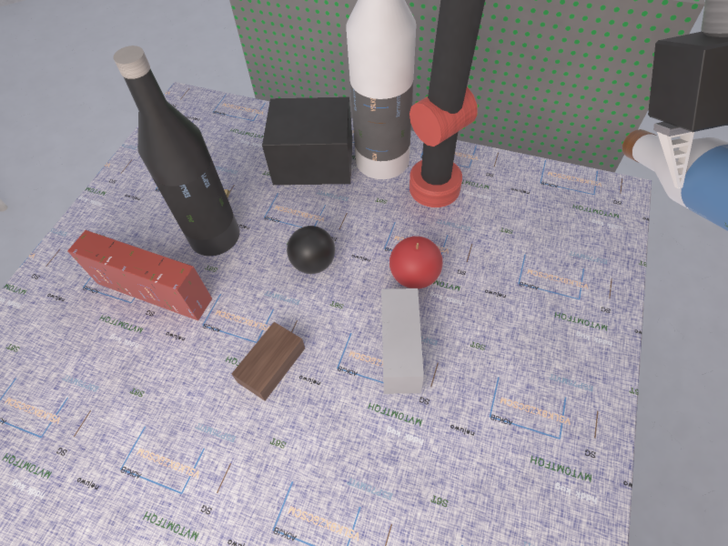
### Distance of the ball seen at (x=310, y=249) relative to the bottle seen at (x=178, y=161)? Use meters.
0.192 m

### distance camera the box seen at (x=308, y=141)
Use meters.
0.739 m

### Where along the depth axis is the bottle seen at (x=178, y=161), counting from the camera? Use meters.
0.586 m

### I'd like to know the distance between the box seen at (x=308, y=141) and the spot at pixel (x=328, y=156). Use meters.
0.037 m

